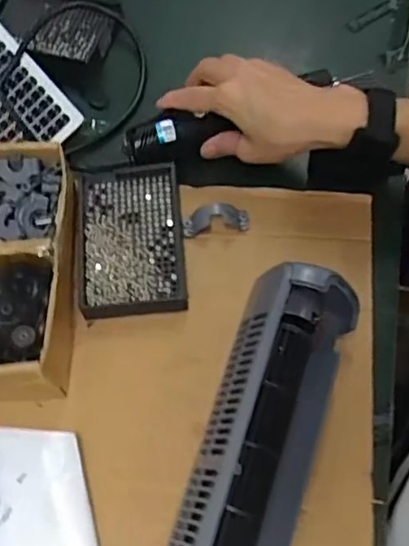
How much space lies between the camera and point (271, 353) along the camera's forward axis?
39.0 centimetres

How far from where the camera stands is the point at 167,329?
1.578 ft

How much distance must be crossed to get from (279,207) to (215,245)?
0.067 meters

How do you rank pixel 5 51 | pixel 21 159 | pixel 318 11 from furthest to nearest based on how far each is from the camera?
pixel 318 11
pixel 5 51
pixel 21 159

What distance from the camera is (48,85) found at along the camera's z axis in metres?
0.579

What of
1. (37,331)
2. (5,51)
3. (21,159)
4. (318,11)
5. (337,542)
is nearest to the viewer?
(337,542)

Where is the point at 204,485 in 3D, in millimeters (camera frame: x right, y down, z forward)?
(0, 136, 355)

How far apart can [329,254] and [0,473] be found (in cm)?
32.5

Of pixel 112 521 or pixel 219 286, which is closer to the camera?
pixel 112 521

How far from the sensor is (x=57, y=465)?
0.413 metres

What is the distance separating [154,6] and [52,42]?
126mm

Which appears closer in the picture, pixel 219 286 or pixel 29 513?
pixel 29 513

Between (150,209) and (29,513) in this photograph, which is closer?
(29,513)

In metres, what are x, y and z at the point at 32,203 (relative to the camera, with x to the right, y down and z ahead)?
(-0.143, -0.057, 0.475)

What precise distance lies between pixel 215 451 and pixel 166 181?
0.255m

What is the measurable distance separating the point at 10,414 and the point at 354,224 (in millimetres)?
330

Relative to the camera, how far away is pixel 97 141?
1.850ft

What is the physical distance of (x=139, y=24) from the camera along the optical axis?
675 millimetres

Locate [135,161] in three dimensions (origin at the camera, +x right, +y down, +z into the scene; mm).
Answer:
(-63, -99, 528)

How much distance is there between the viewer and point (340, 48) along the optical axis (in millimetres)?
615

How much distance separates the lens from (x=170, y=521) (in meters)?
0.411

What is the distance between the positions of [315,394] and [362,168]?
0.733 ft

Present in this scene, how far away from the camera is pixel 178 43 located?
0.698 m
